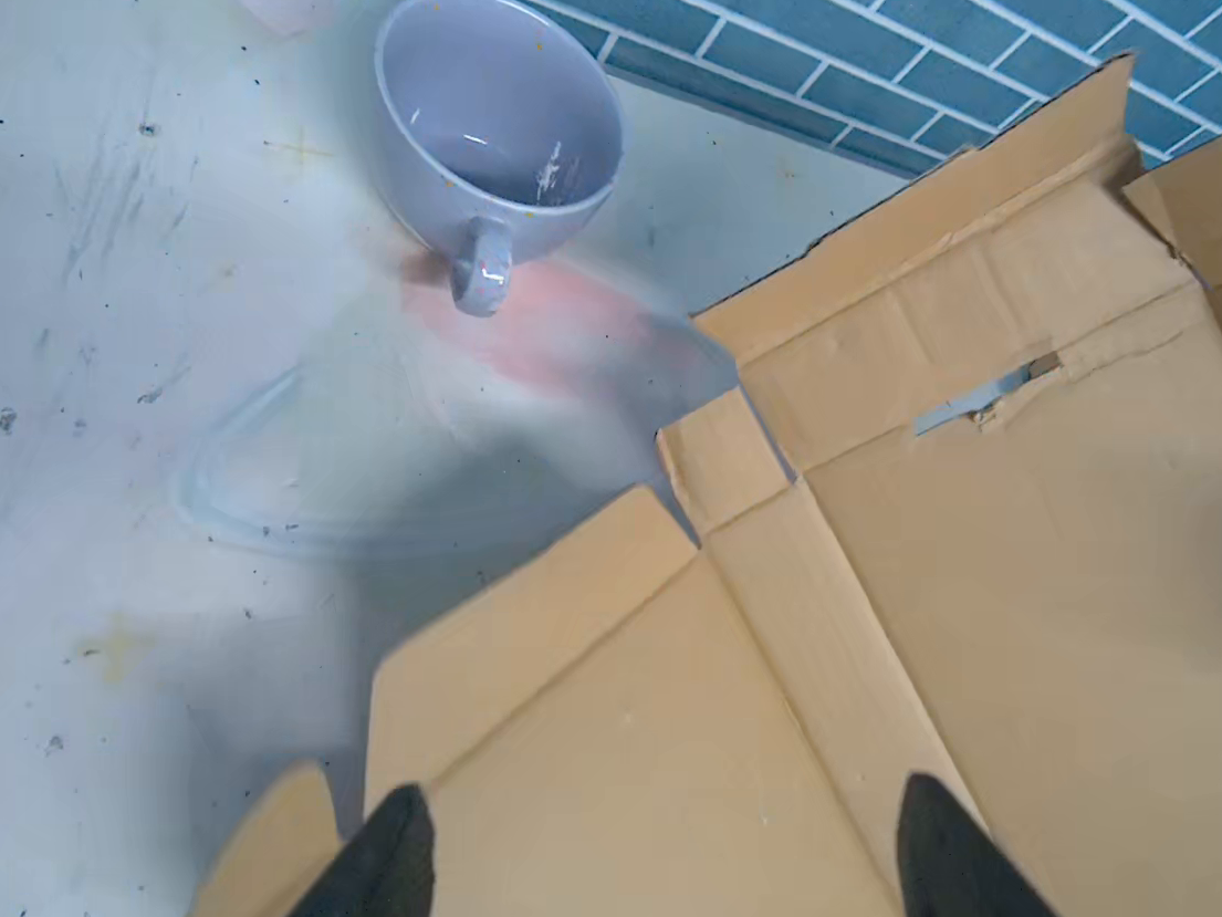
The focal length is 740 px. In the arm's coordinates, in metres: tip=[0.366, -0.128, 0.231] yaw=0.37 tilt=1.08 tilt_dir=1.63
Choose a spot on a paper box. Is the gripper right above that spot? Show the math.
Paper box: at (1059, 603)
Going straight down, the gripper lands at: (328, 839)
Gap right in the image ≈ 0.230 m
Gap up in the image ≈ 0.072 m
Image right, in the arm's axes = (cos(yaw), sin(yaw)) = (cos(0.37), sin(0.37)) = (0.932, 0.362)
Image up, in the arm's axes = (-sin(yaw), cos(yaw)) = (-0.362, 0.932)
Move = gap right * image right + gap up * image up = 0.230 * (0.932, 0.362) + 0.072 * (-0.362, 0.932) = (0.188, 0.150) m
New position = tip + move = (0.366, -0.128) + (0.188, 0.150) = (0.554, 0.022) m
Length of the move = sqrt(0.188^2 + 0.150^2) = 0.241 m
Lined up (within 0.02 m)? 0.241 >= 0.02, so no
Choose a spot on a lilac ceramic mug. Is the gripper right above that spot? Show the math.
Lilac ceramic mug: at (500, 110)
Going straight down, the gripper lands at: (328, 839)
Gap right in the image ≈ 0.014 m
Gap up in the image ≈ 0.313 m
Image right, in the arm's axes = (cos(yaw), sin(yaw)) = (cos(0.37), sin(0.37)) = (0.932, 0.362)
Image up, in the arm's axes = (-sin(yaw), cos(yaw)) = (-0.362, 0.932)
Move = gap right * image right + gap up * image up = 0.014 * (0.932, 0.362) + 0.313 * (-0.362, 0.932) = (-0.100, 0.297) m
New position = tip + move = (0.366, -0.128) + (-0.100, 0.297) = (0.266, 0.169) m
Length of the move = sqrt((-0.100)^2 + 0.297^2) = 0.313 m
Lined up (within 0.02 m)? 0.313 >= 0.02, so no
